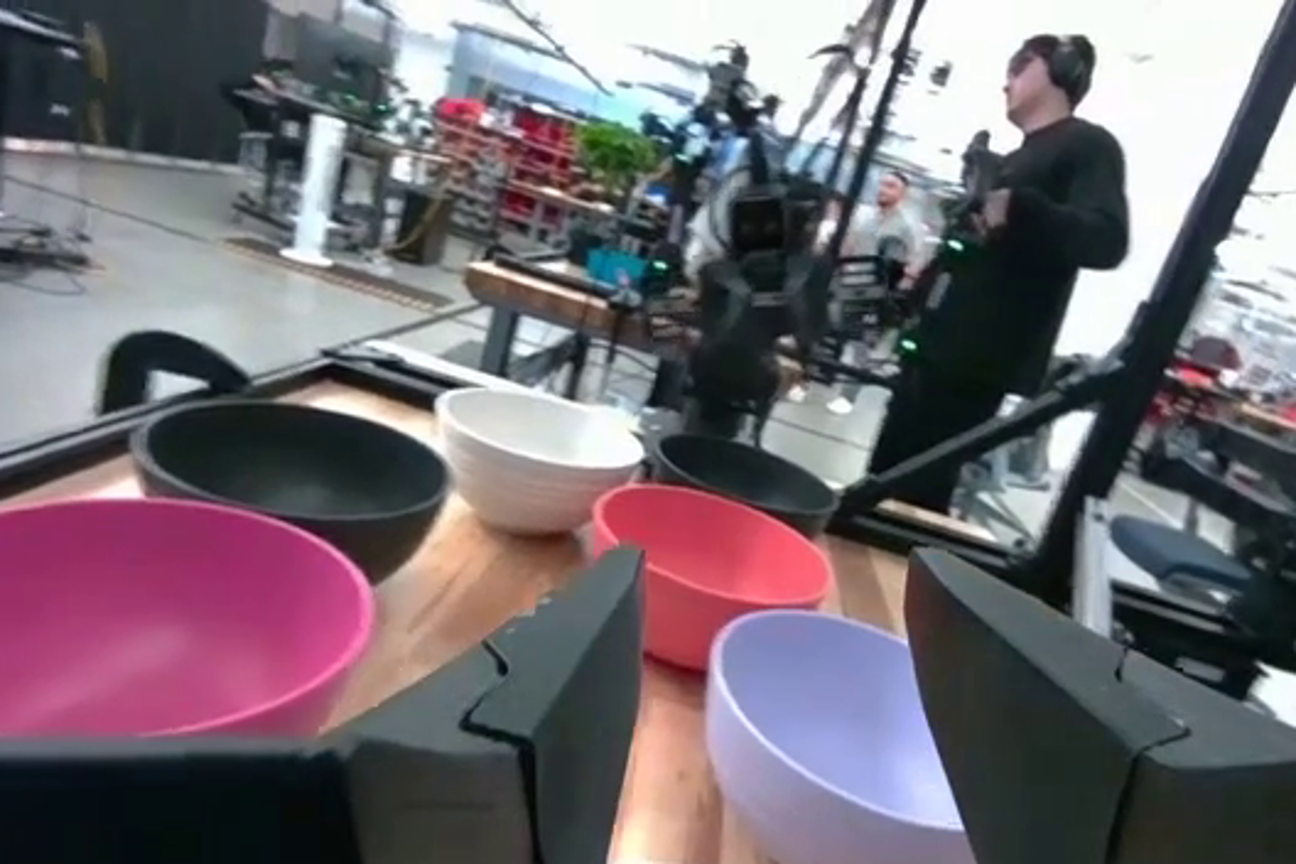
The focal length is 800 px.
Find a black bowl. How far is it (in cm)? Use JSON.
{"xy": [315, 467], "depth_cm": 48.1}
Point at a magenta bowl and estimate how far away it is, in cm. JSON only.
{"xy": [141, 617], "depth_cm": 30.9}
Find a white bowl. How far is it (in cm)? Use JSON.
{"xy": [524, 416], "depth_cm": 64.4}
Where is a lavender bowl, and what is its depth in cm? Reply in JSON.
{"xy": [818, 732], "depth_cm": 40.0}
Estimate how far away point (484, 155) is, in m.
4.609
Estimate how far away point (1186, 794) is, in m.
0.052
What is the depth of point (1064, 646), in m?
0.075
